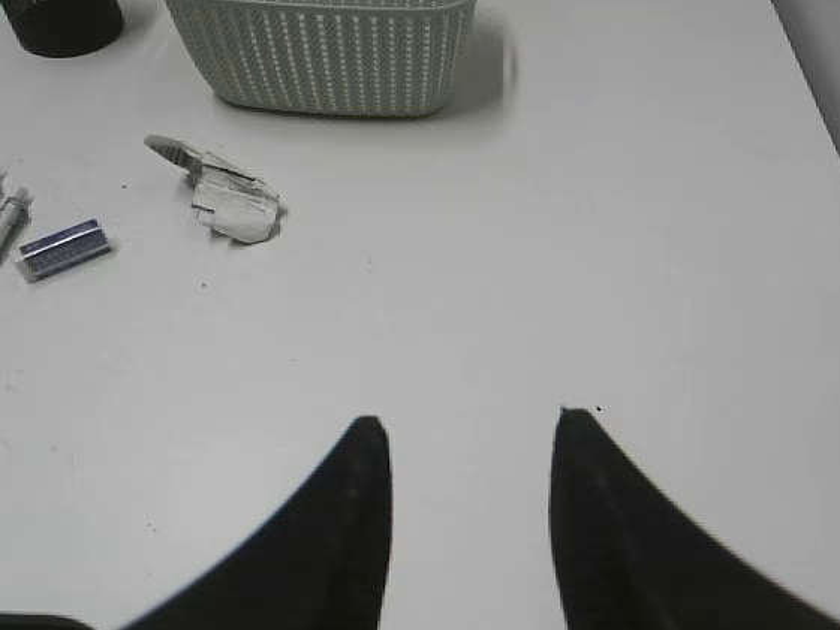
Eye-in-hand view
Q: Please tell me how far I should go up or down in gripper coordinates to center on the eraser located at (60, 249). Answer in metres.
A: 0.062 down
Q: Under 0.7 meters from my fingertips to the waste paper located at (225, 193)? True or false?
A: true
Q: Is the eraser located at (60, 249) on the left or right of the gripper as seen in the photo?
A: left
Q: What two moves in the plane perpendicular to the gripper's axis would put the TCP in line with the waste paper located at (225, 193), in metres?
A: 0.147 left, then 0.045 down
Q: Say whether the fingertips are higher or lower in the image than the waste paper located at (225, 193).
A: lower
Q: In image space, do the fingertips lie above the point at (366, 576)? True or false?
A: true
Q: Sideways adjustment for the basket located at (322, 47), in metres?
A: 0.087 left
